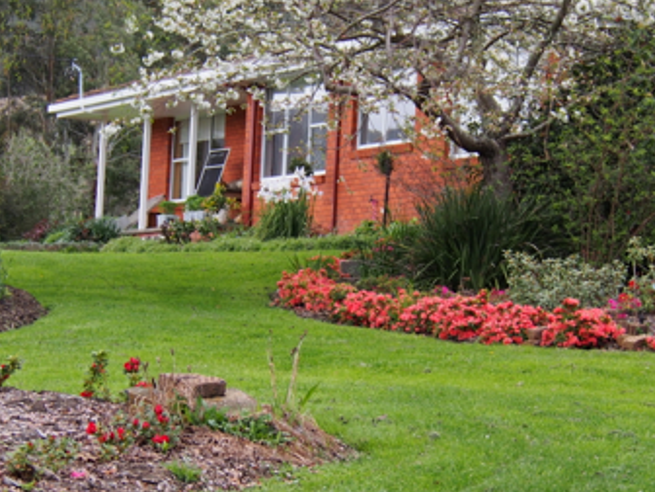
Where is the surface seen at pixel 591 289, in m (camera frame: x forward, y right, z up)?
(10.96, 2.54, -0.42)

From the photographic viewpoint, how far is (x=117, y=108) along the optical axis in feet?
90.9

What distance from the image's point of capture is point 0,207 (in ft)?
85.6

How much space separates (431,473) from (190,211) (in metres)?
18.6

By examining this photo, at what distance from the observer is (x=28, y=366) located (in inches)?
331

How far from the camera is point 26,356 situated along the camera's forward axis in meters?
8.98

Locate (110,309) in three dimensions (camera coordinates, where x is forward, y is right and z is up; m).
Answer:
(11.88, -2.28, -0.66)

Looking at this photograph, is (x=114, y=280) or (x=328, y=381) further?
(x=114, y=280)

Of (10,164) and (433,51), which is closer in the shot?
(433,51)

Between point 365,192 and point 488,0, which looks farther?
point 365,192

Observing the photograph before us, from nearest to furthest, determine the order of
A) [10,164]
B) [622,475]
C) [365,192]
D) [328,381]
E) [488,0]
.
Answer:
[622,475] < [328,381] < [488,0] < [365,192] < [10,164]

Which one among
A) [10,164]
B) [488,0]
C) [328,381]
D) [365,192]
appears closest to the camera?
[328,381]

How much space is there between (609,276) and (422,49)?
3.77 meters

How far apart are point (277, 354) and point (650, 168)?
5.14 metres

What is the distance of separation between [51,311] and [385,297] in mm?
3477

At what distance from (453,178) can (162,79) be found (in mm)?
4046

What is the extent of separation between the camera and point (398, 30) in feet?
45.1

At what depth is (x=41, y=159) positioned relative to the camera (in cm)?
2819

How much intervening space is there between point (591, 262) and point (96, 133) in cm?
2395

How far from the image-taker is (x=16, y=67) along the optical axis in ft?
128

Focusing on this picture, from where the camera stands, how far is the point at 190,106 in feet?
84.2

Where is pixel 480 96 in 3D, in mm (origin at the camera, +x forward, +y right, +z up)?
(13809, 1839, 1788)

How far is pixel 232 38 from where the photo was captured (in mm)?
15531
